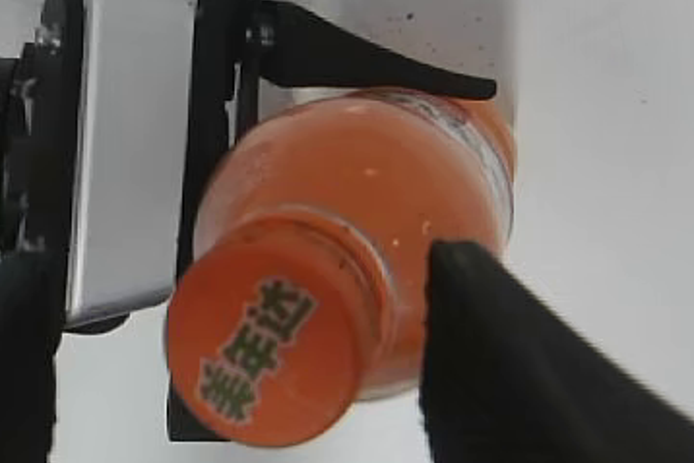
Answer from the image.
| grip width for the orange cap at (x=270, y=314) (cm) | 3.2 |
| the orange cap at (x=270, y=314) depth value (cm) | 13.1 |
